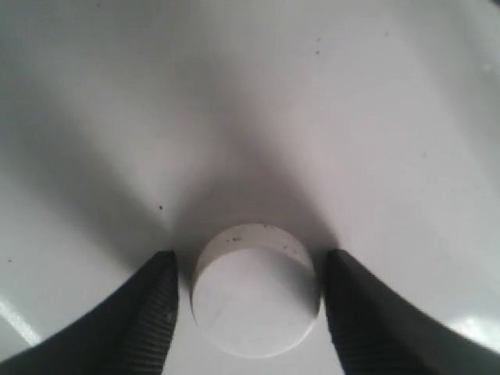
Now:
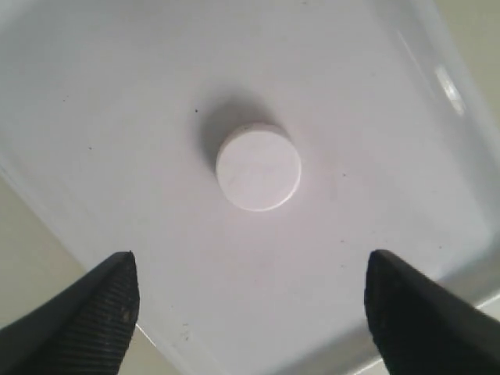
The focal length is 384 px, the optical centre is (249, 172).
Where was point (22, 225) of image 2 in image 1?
out of view
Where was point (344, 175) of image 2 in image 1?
hidden
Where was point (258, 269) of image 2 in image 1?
out of view
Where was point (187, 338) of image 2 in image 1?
out of view
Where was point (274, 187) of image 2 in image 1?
[279, 326]
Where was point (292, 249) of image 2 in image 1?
out of view
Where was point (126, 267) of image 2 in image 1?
on the gripper
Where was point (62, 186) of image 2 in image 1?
out of view
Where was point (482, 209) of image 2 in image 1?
out of view
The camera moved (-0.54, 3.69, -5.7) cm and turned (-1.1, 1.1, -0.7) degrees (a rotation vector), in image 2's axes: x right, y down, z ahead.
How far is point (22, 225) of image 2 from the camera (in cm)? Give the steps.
Same point in image 1: out of view, so can't triangulate
Depth ≈ 19.2 cm
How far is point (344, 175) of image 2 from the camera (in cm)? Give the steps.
Same point in image 1: hidden, so can't triangulate
Depth ≈ 18.5 cm
